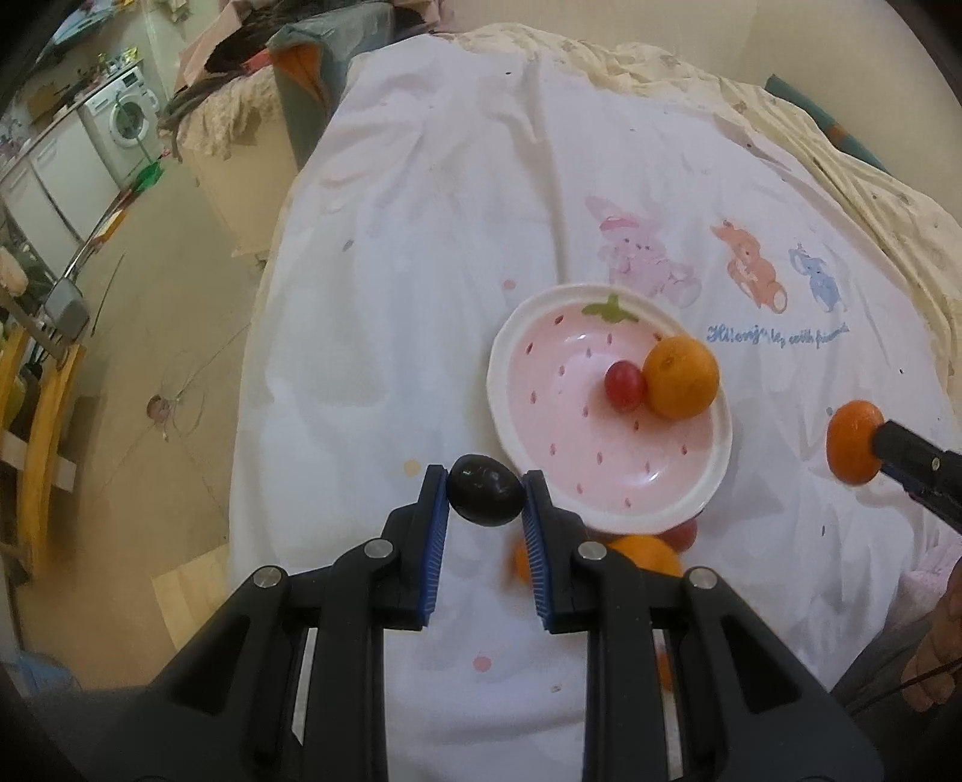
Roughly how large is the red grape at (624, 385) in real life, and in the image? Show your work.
True size ~ 3.8 cm
Opposite edges: (618, 360), (631, 412)
Size in the image = sqrt((631 - 618)**2 + (412 - 360)**2) = 54 px
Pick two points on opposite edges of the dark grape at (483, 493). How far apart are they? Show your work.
True size ~ 2.1 cm
Opposite edges: (466, 520), (502, 464)
Size in the image = sqrt((502 - 466)**2 + (520 - 464)**2) = 67 px
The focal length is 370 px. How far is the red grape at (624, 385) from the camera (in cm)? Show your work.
Depth = focal length * true size / size in the image = 370 * 3.8 / 54 = 26.0 cm
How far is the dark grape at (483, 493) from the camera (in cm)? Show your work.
Depth = focal length * true size / size in the image = 370 * 2.1 / 67 = 11.6 cm
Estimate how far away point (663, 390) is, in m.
0.24
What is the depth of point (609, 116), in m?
0.47
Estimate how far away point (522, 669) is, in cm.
16.7
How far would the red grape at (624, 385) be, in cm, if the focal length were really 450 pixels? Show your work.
Depth = focal length * true size / size in the image = 450 * 3.8 / 54 = 31.7 cm
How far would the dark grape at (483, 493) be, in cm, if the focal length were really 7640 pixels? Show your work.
Depth = focal length * true size / size in the image = 7640 * 2.1 / 67 = 239.5 cm
